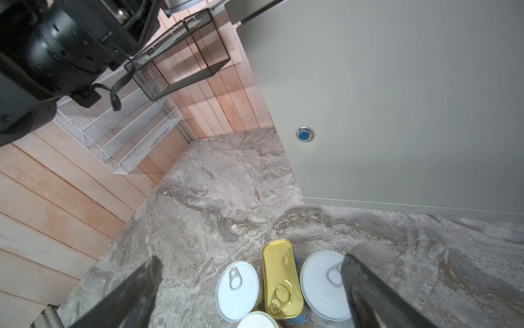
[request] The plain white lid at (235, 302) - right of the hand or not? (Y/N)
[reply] N
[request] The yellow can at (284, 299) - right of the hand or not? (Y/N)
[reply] Y
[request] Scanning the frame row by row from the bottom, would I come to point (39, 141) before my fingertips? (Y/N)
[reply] N
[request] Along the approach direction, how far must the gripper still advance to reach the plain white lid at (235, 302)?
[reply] 9.0 cm
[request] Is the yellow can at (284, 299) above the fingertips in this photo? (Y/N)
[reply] N
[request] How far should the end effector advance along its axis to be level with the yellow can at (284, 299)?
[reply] 8.3 cm
